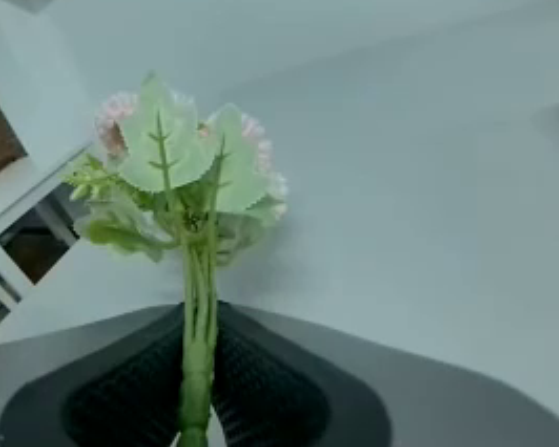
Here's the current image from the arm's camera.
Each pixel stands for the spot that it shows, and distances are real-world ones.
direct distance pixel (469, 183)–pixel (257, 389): 256 mm
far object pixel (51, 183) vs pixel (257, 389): pixel (51, 183)
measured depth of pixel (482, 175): 269 mm
